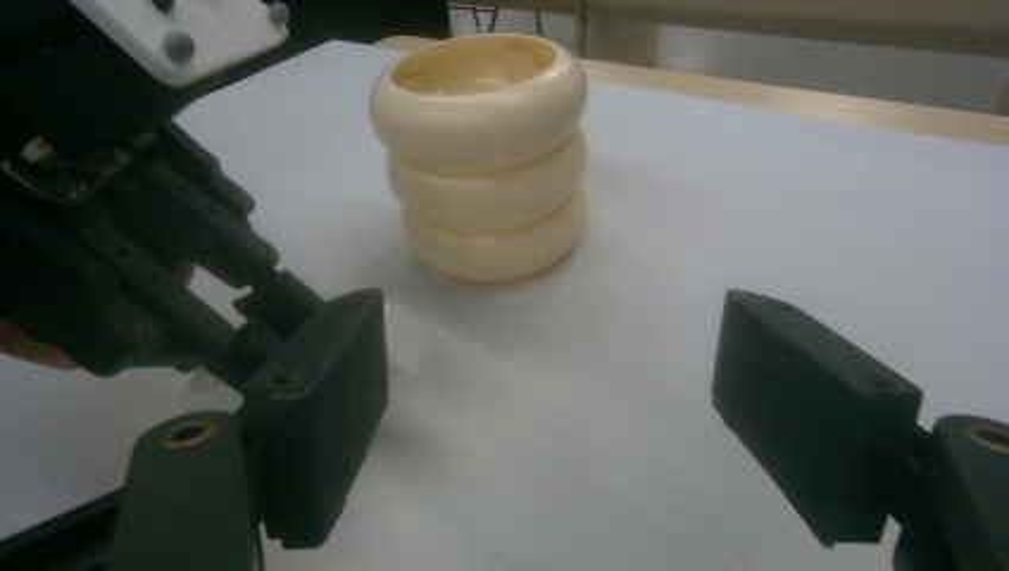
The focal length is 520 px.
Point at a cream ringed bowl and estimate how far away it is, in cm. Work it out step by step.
Position in the image: (477, 101)
Edges: (372, 121), (585, 85)
Span in the image = √((585 − 372)² + (121 − 85)²) = 216 px
Real span ≈ 9.7 cm
Depth = focal length × real span ÷ span in the image = 520 × 9.7 ÷ 216 = 23.4 cm
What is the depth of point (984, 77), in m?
1.90
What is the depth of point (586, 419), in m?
0.21
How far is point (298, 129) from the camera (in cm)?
44.2
